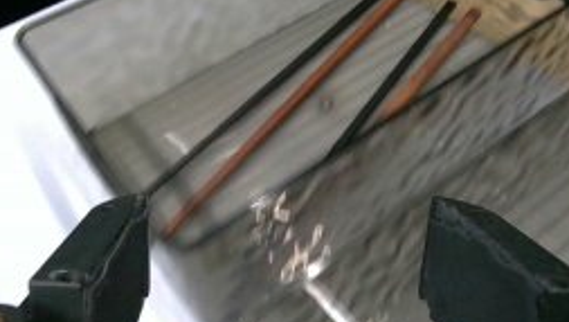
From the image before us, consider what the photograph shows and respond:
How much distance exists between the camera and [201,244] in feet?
0.483

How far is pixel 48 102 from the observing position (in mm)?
307

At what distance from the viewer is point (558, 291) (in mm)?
67

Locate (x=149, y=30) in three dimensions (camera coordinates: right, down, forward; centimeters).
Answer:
(-7.6, -7.3, 27.3)

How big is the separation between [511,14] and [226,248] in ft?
0.814

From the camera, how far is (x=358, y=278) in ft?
0.569

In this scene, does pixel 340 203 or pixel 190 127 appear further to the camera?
pixel 190 127

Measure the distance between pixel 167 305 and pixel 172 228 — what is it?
1.56 inches

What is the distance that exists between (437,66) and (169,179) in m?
0.171

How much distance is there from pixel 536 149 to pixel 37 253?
0.234 m

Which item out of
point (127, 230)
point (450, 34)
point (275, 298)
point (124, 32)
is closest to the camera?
point (127, 230)

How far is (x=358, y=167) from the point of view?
0.604 feet

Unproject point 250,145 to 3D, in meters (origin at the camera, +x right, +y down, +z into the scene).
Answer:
(-0.019, -0.008, 0.269)

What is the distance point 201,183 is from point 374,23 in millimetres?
161

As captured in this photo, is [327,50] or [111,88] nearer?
[111,88]

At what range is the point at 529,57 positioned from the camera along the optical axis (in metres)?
0.226

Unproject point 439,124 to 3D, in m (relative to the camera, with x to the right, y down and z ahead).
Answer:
(0.063, -0.014, 0.210)

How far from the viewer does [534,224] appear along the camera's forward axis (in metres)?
0.235

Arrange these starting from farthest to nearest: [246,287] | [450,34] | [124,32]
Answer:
1. [450,34]
2. [124,32]
3. [246,287]

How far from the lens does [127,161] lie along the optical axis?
27.0 centimetres

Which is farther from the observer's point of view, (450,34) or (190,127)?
(450,34)

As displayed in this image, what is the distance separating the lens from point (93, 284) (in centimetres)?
6.4
